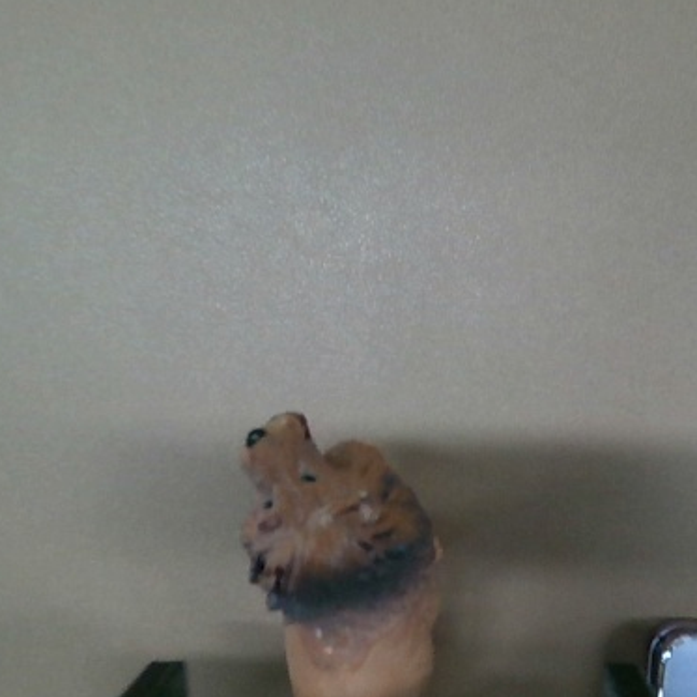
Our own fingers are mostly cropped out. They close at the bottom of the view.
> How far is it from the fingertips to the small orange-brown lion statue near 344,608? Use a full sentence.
From the fingertips, the distance to the small orange-brown lion statue near 344,608 comes to 0.048 m.
